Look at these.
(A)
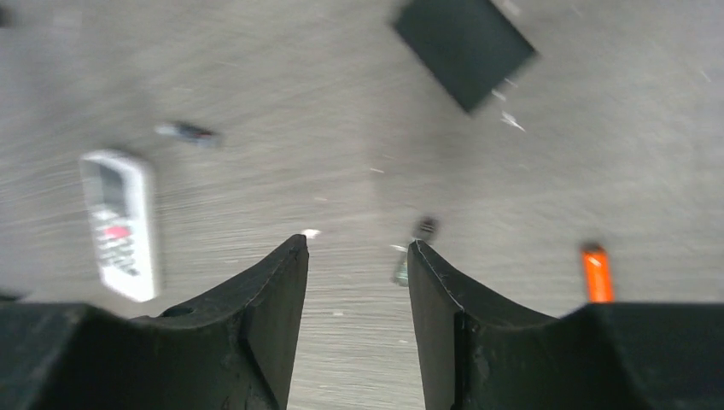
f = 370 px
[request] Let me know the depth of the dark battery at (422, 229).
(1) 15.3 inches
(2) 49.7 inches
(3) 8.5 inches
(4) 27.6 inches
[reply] (3) 8.5 inches
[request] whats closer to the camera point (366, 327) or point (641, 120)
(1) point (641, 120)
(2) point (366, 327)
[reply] (1) point (641, 120)
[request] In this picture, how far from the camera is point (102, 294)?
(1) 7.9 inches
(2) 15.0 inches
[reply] (2) 15.0 inches
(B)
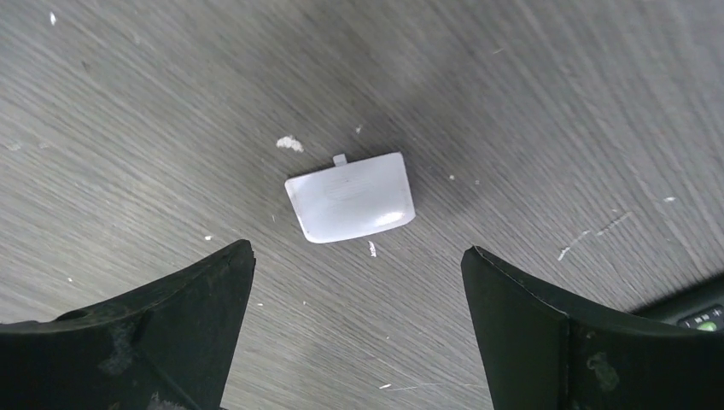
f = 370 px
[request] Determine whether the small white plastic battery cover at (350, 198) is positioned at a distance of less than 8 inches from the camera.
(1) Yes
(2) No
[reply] (1) Yes
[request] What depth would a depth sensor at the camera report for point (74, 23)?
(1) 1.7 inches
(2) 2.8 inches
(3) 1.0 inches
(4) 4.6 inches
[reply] (4) 4.6 inches
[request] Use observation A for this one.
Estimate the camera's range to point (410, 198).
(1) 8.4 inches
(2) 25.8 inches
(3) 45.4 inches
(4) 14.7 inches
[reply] (1) 8.4 inches
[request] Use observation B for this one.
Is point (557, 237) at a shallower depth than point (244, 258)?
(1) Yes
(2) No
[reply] (2) No
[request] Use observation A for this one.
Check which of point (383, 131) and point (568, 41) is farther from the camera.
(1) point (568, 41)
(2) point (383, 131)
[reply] (2) point (383, 131)
